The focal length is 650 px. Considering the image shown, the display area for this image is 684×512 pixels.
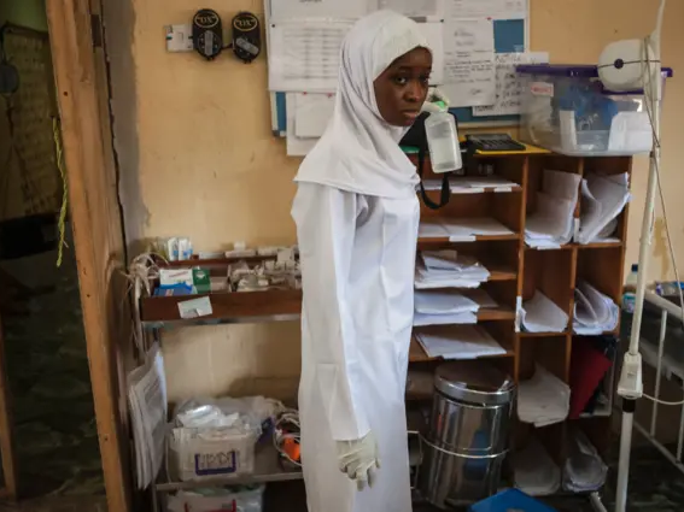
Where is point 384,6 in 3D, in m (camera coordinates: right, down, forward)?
(0.14, -0.84, 2.19)

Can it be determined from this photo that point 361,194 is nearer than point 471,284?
Yes

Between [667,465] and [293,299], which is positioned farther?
[667,465]

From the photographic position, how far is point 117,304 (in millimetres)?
2066

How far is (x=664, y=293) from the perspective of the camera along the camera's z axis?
2.45 metres

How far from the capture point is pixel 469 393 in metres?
2.06

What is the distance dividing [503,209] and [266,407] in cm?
110

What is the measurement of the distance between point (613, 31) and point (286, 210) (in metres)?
1.32

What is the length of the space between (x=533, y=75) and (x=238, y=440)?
155 cm

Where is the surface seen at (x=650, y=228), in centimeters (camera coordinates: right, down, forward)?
(76, -7, 159)

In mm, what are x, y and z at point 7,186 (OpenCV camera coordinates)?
(-1417, -297, 2803)

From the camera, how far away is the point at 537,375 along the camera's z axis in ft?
7.92

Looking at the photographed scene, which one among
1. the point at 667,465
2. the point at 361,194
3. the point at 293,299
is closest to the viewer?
the point at 361,194

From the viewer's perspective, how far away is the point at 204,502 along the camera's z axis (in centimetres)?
215

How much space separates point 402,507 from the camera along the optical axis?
5.84 ft

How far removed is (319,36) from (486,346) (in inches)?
46.5

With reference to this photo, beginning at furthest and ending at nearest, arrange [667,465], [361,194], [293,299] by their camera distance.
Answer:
[667,465] > [293,299] > [361,194]

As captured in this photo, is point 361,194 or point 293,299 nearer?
point 361,194

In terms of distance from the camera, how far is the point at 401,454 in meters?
1.74

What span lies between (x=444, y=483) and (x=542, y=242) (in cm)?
86

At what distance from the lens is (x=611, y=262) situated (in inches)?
86.7

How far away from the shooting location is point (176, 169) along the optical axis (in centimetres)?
228

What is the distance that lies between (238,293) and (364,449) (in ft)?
2.29
